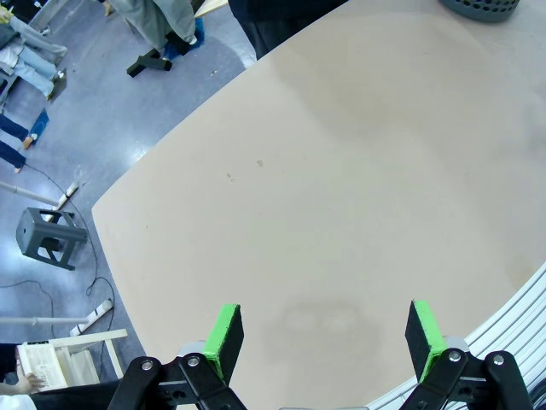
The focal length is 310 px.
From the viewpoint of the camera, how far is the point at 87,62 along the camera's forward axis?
229.5 cm

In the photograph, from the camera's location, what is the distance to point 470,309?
13.71 inches

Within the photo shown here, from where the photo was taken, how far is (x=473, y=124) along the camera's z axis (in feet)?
1.296

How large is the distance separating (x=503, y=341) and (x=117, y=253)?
2.269 ft

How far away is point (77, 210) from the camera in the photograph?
1.872 metres

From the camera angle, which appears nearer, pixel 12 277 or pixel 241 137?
pixel 241 137

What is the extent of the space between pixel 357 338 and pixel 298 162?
0.910 feet

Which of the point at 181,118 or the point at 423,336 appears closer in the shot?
the point at 423,336

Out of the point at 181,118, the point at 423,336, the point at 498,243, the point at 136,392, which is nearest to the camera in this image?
the point at 136,392

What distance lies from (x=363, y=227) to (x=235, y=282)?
212 mm

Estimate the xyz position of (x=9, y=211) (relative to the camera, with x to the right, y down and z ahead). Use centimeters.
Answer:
(-266.2, 2.5, 230.7)

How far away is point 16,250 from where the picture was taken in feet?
6.968

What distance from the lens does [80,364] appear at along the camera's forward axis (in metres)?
1.404

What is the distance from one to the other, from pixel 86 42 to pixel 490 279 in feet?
11.601

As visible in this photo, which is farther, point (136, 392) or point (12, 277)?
point (12, 277)

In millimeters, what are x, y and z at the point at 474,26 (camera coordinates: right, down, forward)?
(382, -343, 418)

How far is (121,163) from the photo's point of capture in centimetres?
180.1

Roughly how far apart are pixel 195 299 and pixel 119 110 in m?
1.929

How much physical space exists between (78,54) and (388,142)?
10.814ft

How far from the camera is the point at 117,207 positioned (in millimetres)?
586

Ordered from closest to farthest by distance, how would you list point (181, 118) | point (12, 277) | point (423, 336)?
point (423, 336) < point (181, 118) < point (12, 277)

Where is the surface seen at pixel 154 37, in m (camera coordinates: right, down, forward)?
(-0.801, -1.167, 1.768)

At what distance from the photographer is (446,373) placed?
0.072m
